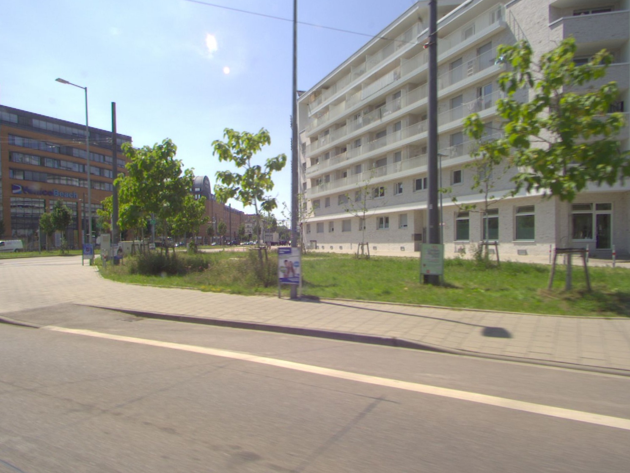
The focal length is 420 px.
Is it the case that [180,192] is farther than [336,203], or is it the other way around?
[336,203]

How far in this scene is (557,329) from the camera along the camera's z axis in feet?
23.4

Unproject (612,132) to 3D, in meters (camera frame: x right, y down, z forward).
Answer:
(6.81, -2.28, 10.01)

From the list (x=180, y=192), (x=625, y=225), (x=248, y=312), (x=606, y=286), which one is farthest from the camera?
(x=625, y=225)

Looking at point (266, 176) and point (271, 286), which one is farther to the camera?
point (266, 176)

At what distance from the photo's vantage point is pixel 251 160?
49.1 feet

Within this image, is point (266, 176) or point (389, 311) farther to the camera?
point (266, 176)

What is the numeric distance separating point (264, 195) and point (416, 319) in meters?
7.77

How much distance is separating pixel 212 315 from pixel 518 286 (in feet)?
27.1

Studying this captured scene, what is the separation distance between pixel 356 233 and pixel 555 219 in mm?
23716

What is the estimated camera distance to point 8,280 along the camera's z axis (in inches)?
614

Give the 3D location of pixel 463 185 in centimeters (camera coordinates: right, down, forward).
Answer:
(1150, -380, 3307)

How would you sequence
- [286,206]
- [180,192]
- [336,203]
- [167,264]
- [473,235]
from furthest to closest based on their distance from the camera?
[336,203], [286,206], [473,235], [180,192], [167,264]

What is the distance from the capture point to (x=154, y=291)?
39.4 feet

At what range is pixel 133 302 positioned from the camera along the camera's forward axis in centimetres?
1020

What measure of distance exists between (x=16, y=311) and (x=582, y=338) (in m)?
11.3

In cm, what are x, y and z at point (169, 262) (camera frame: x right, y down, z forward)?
(-623, 107, 1747)

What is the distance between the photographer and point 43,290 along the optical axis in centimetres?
1244

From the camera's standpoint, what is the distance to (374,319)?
7902 mm

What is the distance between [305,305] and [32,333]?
5414 mm

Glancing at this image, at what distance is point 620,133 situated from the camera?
988 cm

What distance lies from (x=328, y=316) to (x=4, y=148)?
303ft

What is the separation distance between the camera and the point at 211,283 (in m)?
12.8
